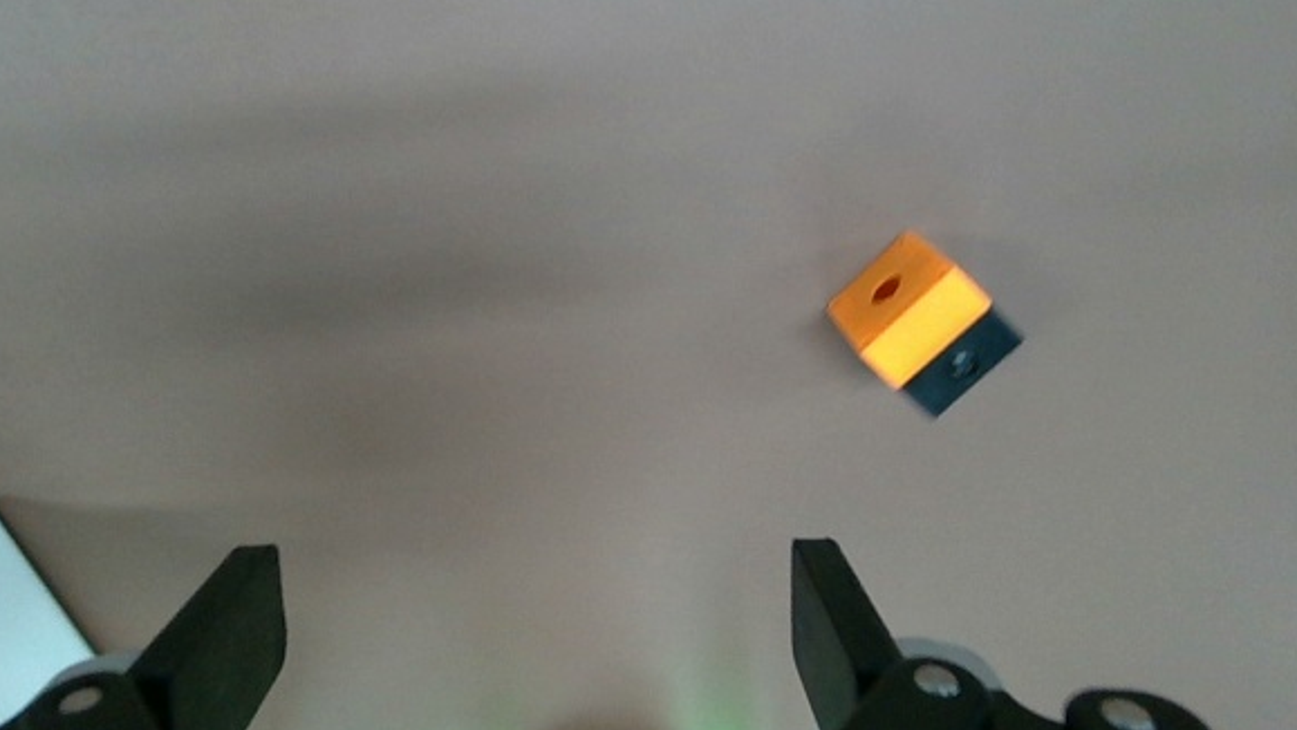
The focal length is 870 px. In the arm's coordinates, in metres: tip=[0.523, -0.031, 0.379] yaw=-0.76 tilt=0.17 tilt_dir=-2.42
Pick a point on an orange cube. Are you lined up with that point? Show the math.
Orange cube: pixel (915, 319)
Spot straight below the gripper: (578, 163)
Error right in the picture ≈ 0.187 m
Error up in the picture ≈ -0.078 m
Picture right, in the arm's axes = (cos(yaw), sin(yaw)) = (cos(-0.76), sin(-0.76)) = (0.725, -0.689)
Picture up, in the arm's axes = (-sin(yaw), cos(yaw)) = (0.689, 0.725)
Move = error right · picture right + error up · picture up = 0.187 · (0.725, -0.689) + (-0.078) · (0.689, 0.725) = (0.082, -0.185) m
Goal = tip + move = (0.523, -0.031) + (0.082, -0.185) = (0.605, -0.216) m
Length of the move = √(0.082² + (-0.185)²) = 0.202 m
Lined up (within 0.02 m)? 0.202 ≥ 0.02, so no
